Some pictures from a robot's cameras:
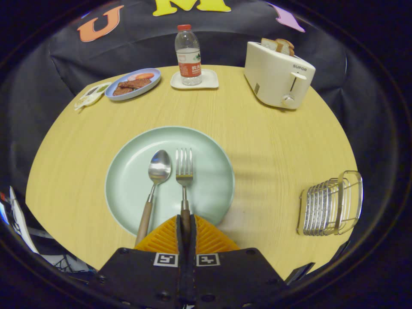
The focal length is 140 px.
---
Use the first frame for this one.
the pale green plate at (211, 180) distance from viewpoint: 20.9 cm
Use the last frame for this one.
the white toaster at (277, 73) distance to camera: 21.1 cm
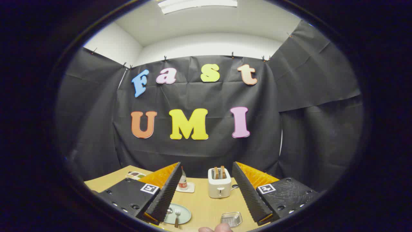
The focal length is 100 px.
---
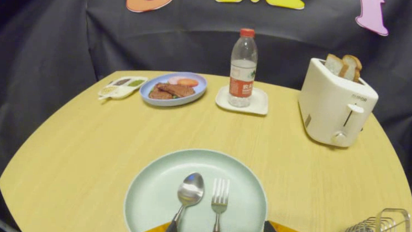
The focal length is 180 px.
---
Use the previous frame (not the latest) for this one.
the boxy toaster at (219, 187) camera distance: 41.4 cm
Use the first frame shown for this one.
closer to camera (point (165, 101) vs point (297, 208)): point (297, 208)
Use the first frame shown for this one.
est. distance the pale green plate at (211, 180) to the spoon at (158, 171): 8.4 cm
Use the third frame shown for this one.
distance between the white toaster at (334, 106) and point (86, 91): 84.6 cm
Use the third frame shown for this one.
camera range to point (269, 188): 24.8 cm
